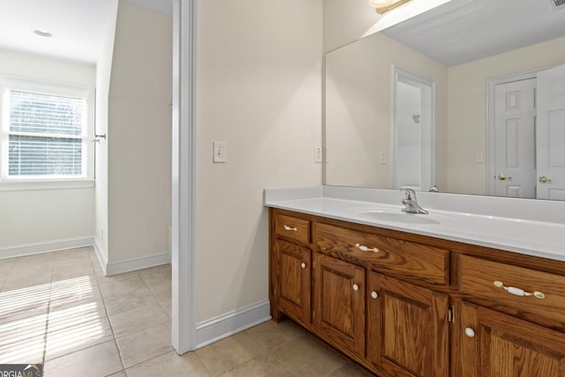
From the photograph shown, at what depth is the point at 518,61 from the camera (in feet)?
4.43

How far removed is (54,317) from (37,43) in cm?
303

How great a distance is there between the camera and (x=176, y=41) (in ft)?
5.11

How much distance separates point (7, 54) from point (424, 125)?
4.64 meters

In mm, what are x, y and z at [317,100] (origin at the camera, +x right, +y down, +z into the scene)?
(269, -692, 2215)

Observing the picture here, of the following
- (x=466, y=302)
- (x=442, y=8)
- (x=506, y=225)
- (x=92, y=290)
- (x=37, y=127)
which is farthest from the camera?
(x=37, y=127)

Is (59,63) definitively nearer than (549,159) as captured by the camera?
No

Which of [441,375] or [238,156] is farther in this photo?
[238,156]

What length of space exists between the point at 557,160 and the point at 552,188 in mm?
129

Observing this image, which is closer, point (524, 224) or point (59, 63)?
point (524, 224)

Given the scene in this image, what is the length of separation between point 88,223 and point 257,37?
353 cm

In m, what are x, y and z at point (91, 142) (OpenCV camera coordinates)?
(-2.63, -0.64, 3.91)

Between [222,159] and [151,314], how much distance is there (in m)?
1.29

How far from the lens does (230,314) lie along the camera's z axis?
1.79 metres

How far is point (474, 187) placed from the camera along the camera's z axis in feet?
4.94

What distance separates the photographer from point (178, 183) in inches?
62.0

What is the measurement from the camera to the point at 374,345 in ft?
4.30

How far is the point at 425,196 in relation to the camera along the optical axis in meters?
1.69

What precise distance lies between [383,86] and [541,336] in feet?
5.12

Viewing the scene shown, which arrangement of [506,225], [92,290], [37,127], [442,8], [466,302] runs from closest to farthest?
1. [466,302]
2. [506,225]
3. [442,8]
4. [92,290]
5. [37,127]

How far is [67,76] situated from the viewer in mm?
3708

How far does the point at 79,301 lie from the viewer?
2.25 meters

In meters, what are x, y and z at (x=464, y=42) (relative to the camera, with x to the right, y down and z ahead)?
(0.99, -0.80, 1.54)
